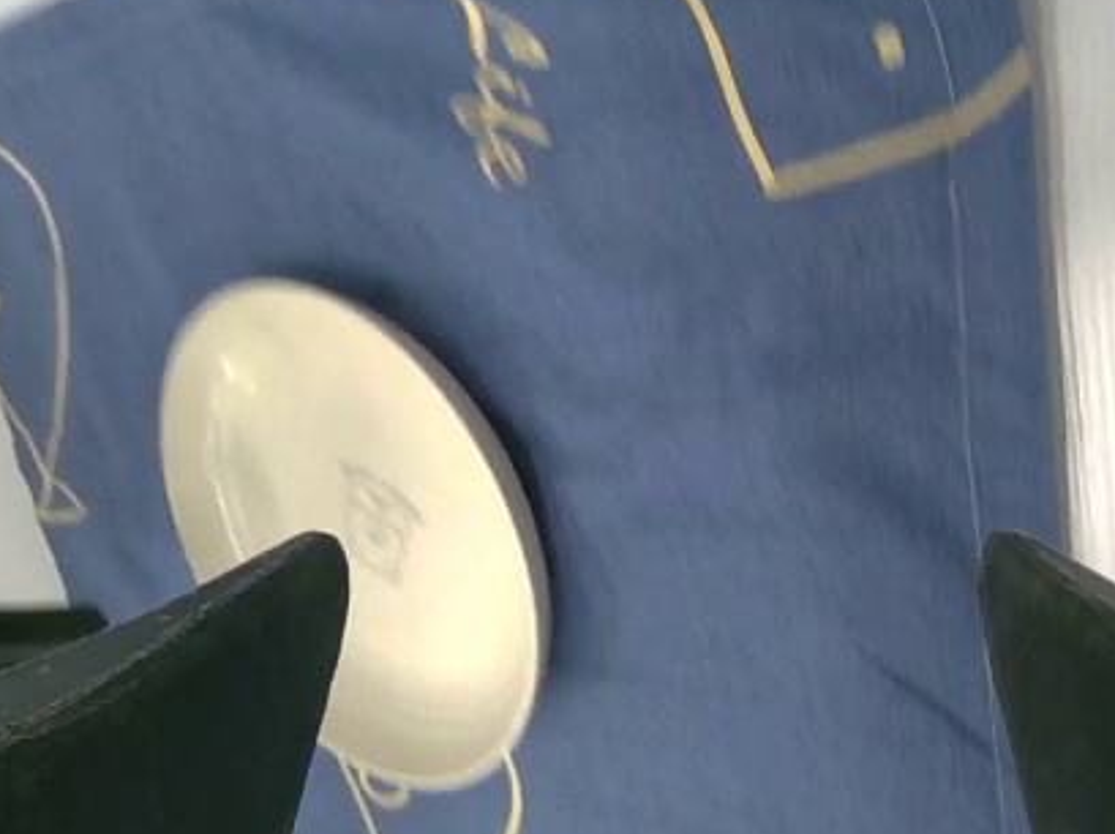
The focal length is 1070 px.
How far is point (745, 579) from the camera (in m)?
0.320
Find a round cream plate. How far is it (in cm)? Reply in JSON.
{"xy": [309, 418], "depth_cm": 41.0}
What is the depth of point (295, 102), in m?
0.362
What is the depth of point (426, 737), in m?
0.418
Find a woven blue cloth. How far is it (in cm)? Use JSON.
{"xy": [647, 110], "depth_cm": 29.0}
